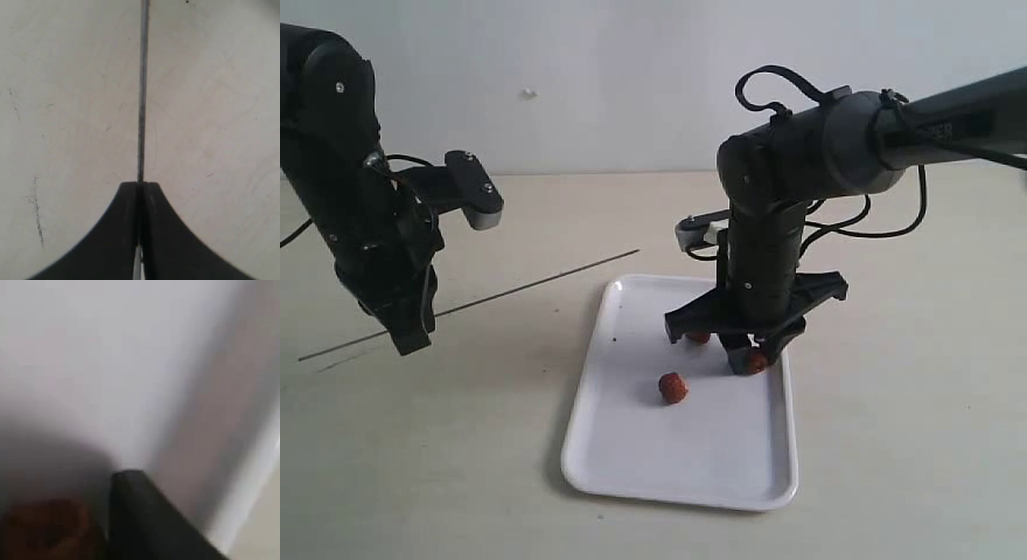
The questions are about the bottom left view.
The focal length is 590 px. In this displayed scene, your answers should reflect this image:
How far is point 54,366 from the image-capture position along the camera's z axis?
0.118 meters

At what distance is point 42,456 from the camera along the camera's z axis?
125mm

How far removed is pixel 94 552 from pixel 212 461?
3.4 cm

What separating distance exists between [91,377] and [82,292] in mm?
18

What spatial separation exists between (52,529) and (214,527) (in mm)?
41

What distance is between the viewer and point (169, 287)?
0.117 metres

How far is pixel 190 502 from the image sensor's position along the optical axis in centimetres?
13.6

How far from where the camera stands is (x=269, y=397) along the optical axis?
5.13 inches

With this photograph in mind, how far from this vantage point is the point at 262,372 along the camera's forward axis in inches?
5.00

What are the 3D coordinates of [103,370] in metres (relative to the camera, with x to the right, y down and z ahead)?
(-0.007, -0.010, 0.121)

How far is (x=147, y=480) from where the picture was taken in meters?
0.115

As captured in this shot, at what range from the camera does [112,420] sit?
125mm

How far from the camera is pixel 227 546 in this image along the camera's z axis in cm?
14.5

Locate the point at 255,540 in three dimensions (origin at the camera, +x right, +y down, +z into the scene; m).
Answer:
(0.026, 0.027, 0.147)

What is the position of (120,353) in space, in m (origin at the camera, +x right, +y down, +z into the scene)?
(-0.004, -0.013, 0.120)

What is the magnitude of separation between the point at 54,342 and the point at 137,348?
0.017 m
